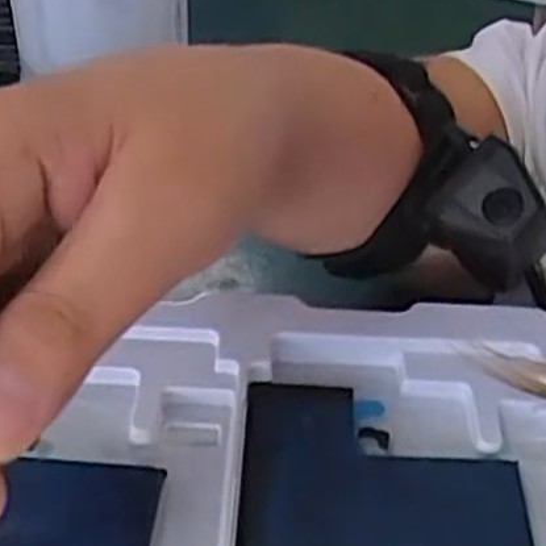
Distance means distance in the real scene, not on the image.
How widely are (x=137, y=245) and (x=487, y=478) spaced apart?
130mm

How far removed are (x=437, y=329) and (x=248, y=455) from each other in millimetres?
74

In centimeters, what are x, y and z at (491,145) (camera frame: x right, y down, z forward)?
(6.5, -3.8, 26.2)

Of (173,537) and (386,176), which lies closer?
(173,537)

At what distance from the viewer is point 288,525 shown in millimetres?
242

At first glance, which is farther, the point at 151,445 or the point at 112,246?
the point at 151,445

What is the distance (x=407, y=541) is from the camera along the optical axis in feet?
0.78

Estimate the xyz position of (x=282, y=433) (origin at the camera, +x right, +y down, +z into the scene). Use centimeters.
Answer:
(0.3, 4.6, 26.2)

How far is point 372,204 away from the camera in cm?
28.4

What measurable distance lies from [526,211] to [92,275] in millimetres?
133

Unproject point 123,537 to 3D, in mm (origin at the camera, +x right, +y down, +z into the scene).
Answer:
(-38, 68, 239)

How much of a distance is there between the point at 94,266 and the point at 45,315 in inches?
0.50

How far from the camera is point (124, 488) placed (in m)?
0.25

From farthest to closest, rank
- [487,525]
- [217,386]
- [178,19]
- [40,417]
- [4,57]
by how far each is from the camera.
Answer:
[4,57]
[178,19]
[217,386]
[487,525]
[40,417]

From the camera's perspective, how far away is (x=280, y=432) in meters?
0.26

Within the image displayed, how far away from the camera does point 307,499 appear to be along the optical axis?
9.74 inches

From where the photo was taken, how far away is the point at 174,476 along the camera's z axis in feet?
0.85

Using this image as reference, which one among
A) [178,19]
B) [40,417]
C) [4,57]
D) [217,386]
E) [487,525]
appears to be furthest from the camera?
[4,57]

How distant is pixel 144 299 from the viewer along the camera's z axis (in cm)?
18.3

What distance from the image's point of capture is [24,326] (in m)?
0.17

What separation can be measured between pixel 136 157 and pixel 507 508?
140 millimetres

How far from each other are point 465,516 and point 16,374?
13.1 cm

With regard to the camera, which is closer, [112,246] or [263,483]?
[112,246]
